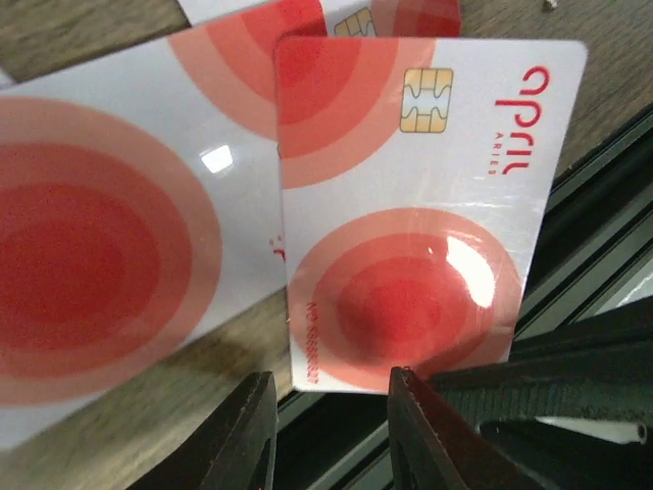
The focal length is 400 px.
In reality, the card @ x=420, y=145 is 55 mm wide.
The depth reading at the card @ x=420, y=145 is 78 mm.
